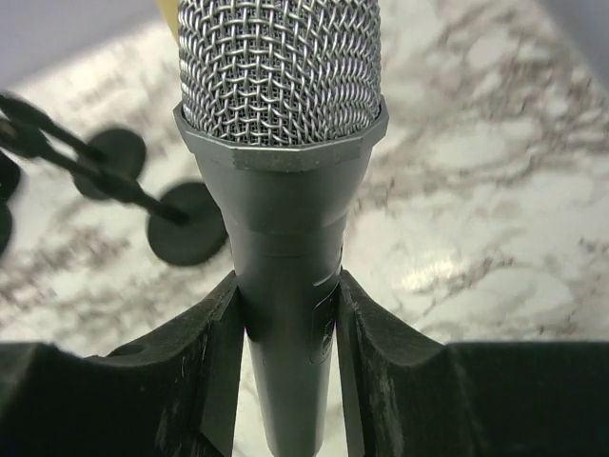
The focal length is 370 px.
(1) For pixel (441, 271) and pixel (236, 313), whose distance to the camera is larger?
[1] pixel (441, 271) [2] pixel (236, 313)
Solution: [1] pixel (441, 271)
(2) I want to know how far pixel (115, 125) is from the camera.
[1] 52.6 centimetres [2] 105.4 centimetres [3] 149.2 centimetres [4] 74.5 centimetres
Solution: [1] 52.6 centimetres
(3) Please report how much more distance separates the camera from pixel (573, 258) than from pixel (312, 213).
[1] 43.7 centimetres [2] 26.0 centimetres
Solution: [2] 26.0 centimetres
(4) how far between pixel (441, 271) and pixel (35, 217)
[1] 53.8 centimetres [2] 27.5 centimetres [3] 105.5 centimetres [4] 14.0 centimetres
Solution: [1] 53.8 centimetres
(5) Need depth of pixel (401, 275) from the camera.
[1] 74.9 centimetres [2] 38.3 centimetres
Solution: [2] 38.3 centimetres
